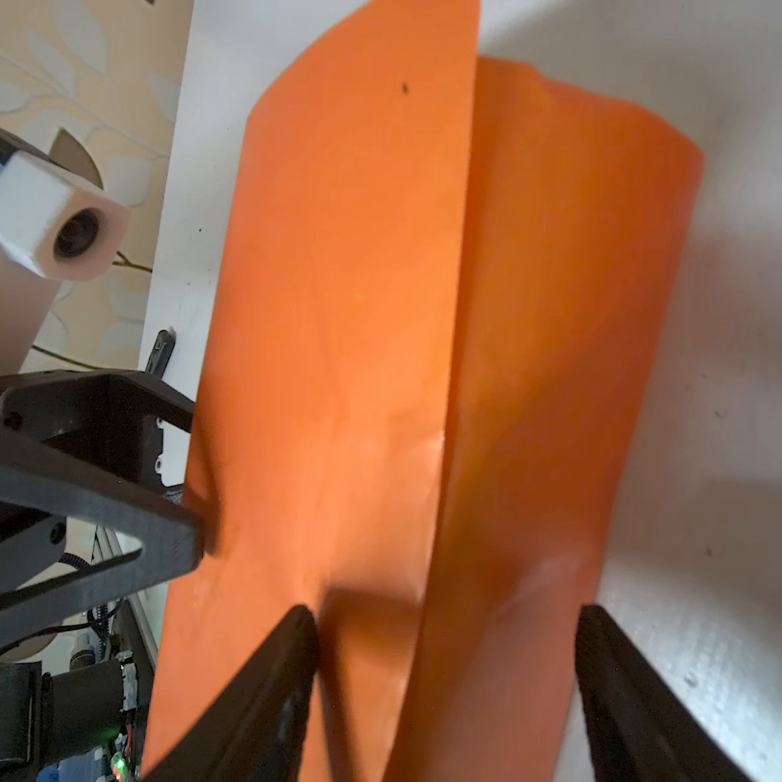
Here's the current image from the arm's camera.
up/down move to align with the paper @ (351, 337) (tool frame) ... 2.2 inches up.
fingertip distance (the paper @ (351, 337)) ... 2.4 inches.
